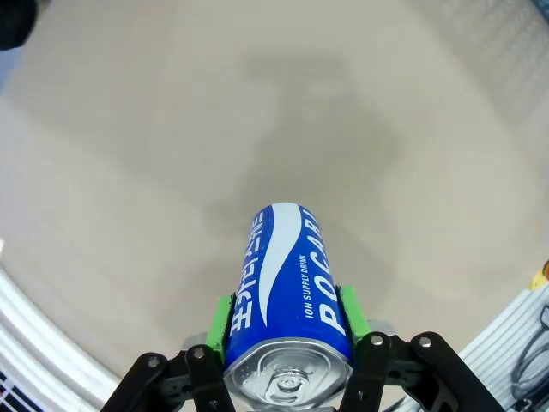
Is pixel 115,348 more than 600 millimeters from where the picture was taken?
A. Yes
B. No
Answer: B. No
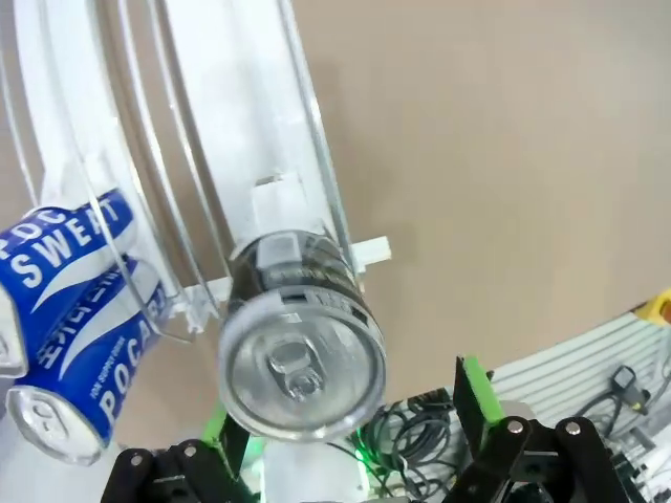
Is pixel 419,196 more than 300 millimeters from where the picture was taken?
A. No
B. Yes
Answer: A. No
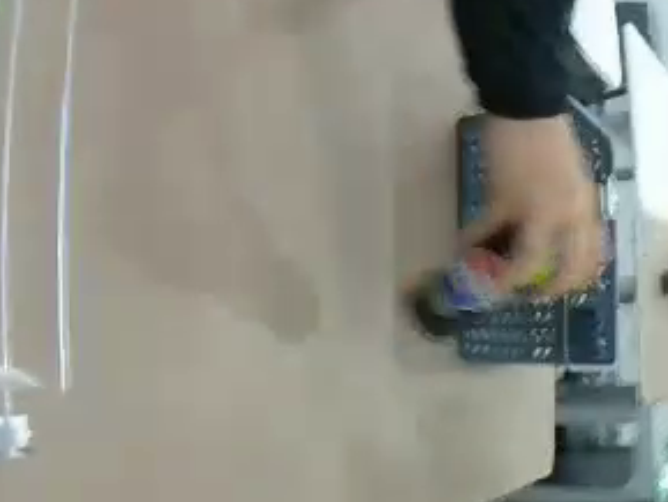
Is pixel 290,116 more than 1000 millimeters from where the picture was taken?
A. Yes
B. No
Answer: B. No
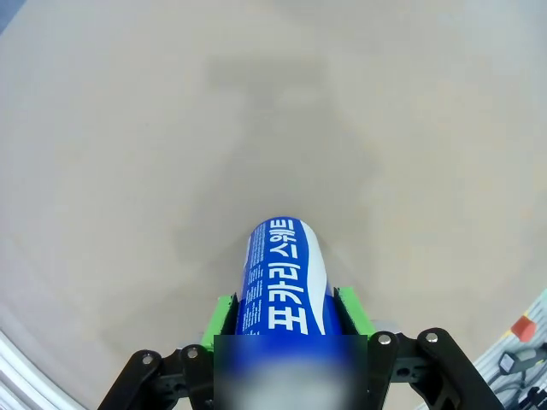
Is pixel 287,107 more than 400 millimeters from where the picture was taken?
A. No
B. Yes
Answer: A. No
